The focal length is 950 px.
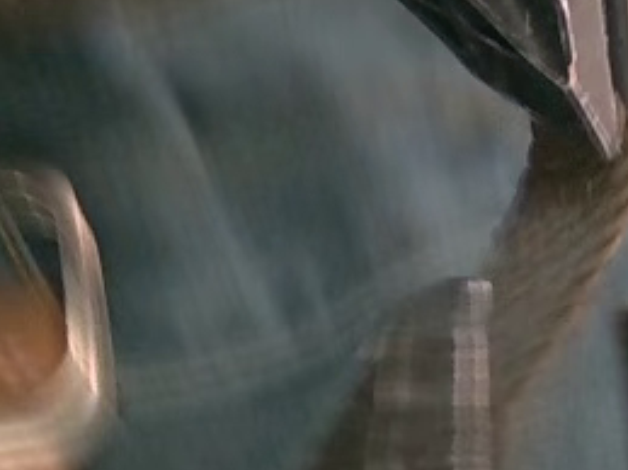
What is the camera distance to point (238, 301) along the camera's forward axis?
7.03 inches

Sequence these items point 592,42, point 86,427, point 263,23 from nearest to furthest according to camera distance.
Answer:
point 592,42
point 86,427
point 263,23

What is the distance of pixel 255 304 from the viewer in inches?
7.08

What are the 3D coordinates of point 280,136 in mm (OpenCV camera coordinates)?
(-6, -20, 196)

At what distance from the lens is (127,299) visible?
0.17 m

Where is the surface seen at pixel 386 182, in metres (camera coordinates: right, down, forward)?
(0.016, -0.011, 0.202)

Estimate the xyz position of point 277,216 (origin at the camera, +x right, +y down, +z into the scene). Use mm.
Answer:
(-6, -4, 189)

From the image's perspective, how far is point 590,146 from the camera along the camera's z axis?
10.4cm

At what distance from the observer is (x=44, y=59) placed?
0.18 metres

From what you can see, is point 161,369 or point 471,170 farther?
point 471,170

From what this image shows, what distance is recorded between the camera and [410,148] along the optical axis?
20.8cm

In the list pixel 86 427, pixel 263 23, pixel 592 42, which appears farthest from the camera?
pixel 263 23

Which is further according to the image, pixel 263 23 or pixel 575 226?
pixel 263 23

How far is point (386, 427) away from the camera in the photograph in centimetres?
7.0

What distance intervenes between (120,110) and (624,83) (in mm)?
104

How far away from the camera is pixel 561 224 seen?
10.5 centimetres

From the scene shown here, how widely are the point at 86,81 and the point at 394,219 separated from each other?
65 millimetres

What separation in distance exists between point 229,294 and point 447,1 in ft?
0.30

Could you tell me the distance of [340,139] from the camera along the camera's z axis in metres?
0.20

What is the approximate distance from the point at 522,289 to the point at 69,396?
0.260 ft
